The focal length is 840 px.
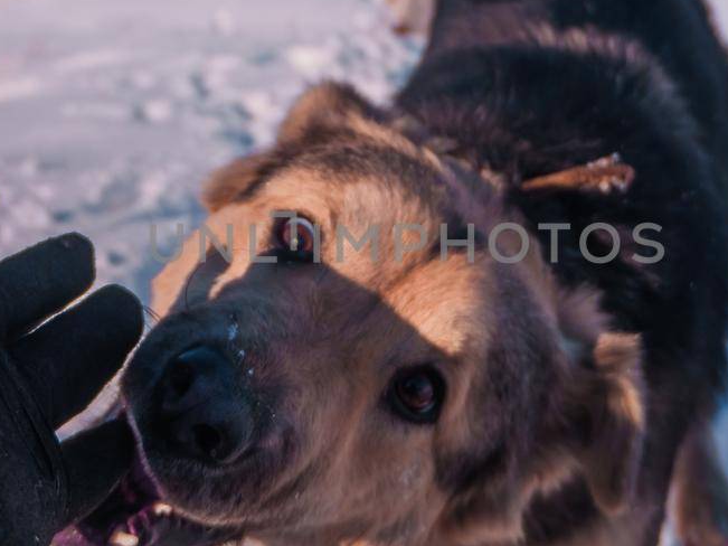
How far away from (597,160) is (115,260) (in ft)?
5.52

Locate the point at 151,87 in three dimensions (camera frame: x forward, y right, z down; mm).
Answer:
(4611, -1156, -1018)

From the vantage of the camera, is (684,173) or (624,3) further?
(624,3)

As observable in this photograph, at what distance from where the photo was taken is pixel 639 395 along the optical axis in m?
1.55

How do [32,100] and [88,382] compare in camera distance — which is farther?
[32,100]

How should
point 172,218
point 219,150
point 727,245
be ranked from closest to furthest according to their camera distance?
1. point 727,245
2. point 172,218
3. point 219,150

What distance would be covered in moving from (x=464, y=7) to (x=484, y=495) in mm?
1837

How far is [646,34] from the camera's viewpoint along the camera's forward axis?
8.42ft

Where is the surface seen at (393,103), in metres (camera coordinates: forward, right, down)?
(2.53, 0.09, -0.52)

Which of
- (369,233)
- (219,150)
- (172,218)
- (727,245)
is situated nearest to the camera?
(369,233)

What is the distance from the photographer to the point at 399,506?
162 cm

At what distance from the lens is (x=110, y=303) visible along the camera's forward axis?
1476 millimetres

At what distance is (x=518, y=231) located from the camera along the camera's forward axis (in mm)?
1717

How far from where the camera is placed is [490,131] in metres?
2.03

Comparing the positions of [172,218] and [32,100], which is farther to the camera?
[32,100]

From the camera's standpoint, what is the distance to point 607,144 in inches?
80.9

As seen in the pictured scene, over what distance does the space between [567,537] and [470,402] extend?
18.8 inches

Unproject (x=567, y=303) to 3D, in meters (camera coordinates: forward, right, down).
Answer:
(1.74, 0.43, 0.06)

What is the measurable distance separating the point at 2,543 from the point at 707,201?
176 cm

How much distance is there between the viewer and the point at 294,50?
534 cm

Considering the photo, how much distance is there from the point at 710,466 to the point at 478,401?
48.3 inches

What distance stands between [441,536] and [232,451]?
0.65 metres

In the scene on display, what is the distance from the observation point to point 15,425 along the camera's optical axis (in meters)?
1.16
